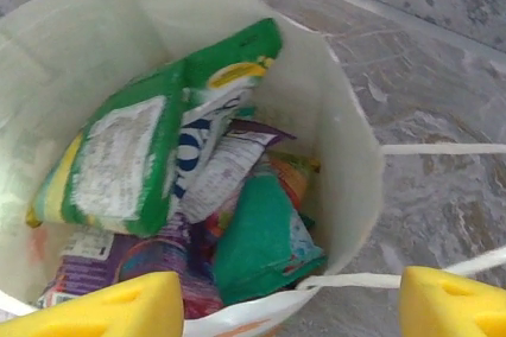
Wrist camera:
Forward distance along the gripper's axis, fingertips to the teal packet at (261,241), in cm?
About 15.8 centimeters
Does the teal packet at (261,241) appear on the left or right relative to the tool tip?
Left
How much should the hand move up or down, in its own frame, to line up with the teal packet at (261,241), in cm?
12.1 centimeters down
